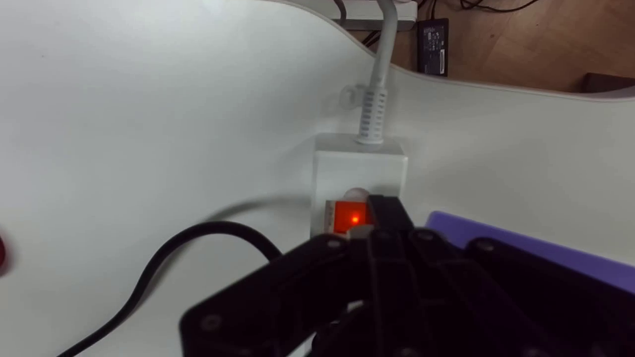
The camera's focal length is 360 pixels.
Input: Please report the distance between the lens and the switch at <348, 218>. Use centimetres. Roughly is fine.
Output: The depth is 20 cm.
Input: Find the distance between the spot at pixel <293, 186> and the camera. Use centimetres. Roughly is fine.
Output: About 23 cm from the camera.
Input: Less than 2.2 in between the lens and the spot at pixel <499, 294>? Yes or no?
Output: no
